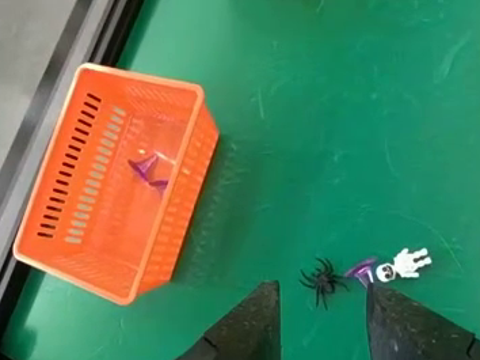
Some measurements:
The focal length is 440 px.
Panning which way, right or left, would be sensible if you want the black spider centred in the shot?
A) left B) right
B
Where should a highlight box go to cover the black spider, right or left?
A) right B) left
A
